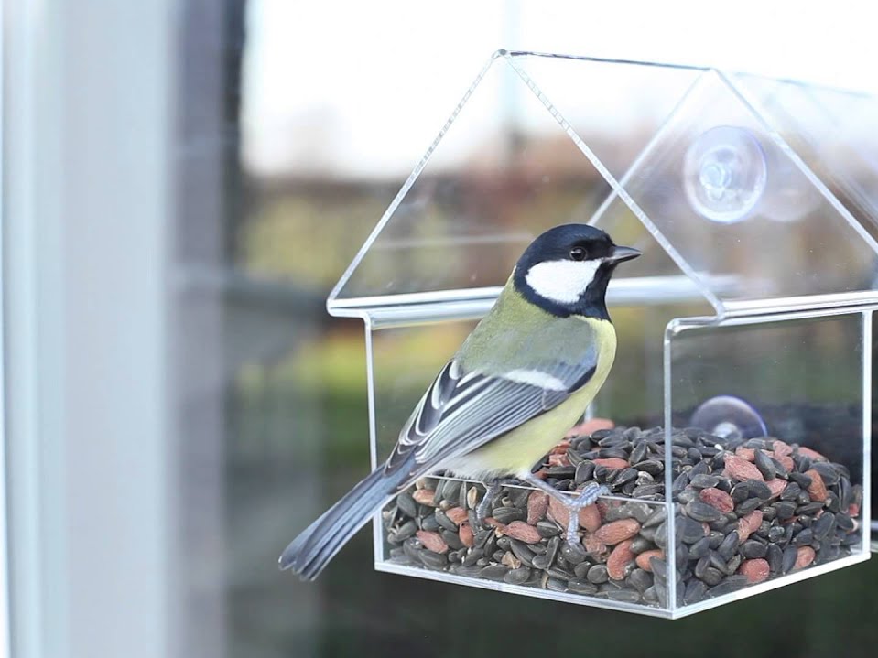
Let me know whether the suction cup near column 724, row 174 exceeds 5cm in width.
A) No
B) Yes
A

depth from camera for the suction cup near column 724, row 174
A) 54cm
B) 38cm
A

Estimate how far from the lens the pile of bird seed is.
A) 48cm
B) 81cm
C) 136cm
A

Measure longest side of the pile of bird seed.
A) 13cm
B) 7cm
C) 42cm
D) 23cm
A

